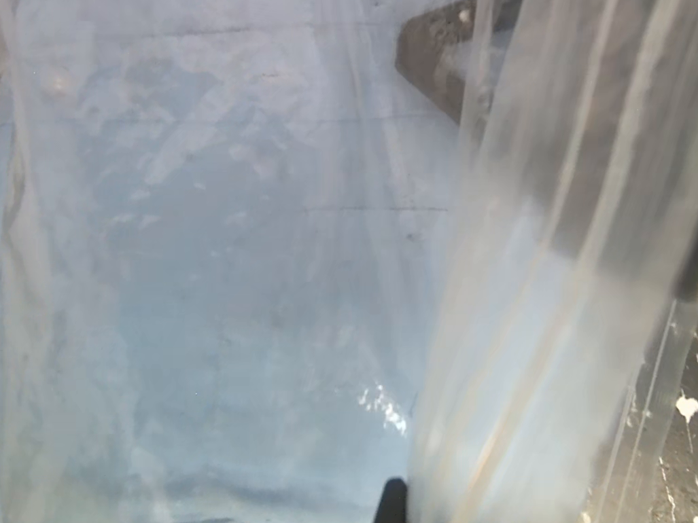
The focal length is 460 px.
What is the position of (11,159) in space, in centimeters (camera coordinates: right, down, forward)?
(-16.2, -4.8, 24.8)

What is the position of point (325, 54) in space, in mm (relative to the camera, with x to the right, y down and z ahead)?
(-9, -86, 202)

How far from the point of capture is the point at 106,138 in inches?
9.00

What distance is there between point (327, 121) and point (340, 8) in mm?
48

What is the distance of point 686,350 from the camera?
8.22 inches

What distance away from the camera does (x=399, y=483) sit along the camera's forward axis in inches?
3.57

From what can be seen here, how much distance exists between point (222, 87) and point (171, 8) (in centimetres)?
4.4

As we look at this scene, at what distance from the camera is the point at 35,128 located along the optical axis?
0.242 metres

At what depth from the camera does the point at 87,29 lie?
0.760 feet

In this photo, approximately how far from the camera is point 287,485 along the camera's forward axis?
222 mm

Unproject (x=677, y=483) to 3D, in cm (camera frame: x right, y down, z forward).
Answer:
(16.2, 10.3, 20.6)

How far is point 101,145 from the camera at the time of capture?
229mm

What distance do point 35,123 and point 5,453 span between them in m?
0.151

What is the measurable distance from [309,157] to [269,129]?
22 mm

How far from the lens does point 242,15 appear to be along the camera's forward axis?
211 mm

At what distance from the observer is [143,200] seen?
0.224m
